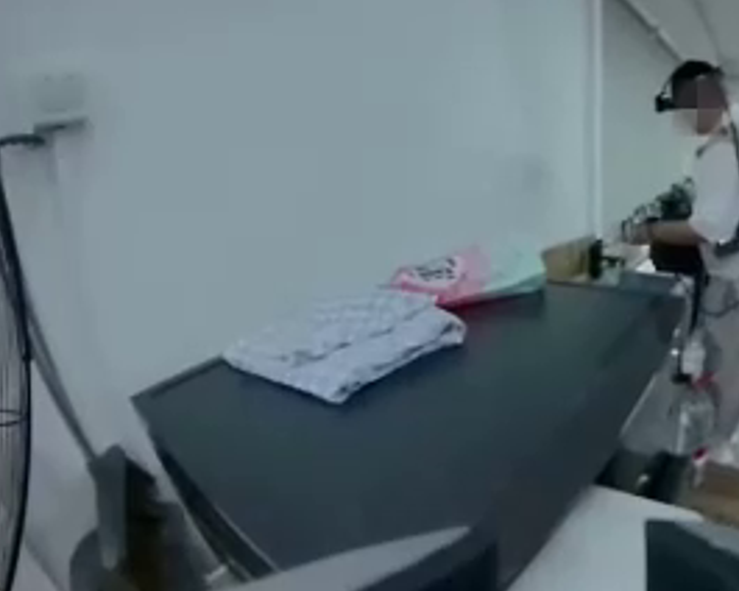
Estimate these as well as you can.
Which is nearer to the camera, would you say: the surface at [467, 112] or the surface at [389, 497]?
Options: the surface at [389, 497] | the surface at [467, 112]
the surface at [389, 497]
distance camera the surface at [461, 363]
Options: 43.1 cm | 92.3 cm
43.1 cm
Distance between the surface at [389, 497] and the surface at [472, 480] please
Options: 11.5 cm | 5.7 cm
5.7 cm
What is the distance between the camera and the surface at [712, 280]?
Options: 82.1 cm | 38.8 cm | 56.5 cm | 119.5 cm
119.5 cm
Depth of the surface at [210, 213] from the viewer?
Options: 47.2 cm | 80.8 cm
80.8 cm
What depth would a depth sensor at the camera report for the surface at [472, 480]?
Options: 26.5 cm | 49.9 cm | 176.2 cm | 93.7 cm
26.5 cm
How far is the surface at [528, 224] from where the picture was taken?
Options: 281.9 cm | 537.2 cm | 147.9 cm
147.9 cm
